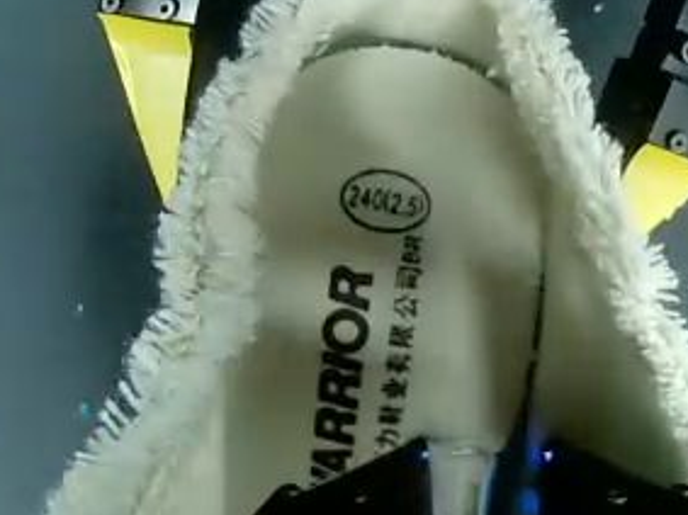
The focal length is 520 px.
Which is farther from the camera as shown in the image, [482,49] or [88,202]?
[88,202]

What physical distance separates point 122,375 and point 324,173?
2.73 inches

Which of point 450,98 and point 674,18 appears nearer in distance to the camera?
point 674,18

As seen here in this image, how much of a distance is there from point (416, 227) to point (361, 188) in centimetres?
1.4

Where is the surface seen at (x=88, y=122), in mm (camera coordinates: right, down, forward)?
(-66, -33, 116)

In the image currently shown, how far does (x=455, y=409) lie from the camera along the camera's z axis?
0.104m

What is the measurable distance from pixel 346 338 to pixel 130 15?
0.075m

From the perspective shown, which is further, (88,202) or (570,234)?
(88,202)

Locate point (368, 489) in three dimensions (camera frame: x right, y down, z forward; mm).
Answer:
(3, 40, 83)

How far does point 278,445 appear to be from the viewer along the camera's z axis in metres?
0.104

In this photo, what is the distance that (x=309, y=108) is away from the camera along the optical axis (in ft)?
0.332

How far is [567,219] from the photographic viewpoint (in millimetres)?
88

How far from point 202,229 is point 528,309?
67 mm

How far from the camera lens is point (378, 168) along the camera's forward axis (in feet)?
0.342

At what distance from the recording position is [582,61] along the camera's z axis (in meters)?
0.122

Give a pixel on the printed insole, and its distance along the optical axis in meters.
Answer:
(363, 324), 0.106 meters

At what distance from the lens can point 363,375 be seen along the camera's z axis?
0.347 feet

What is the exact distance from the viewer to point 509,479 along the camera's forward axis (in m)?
0.103
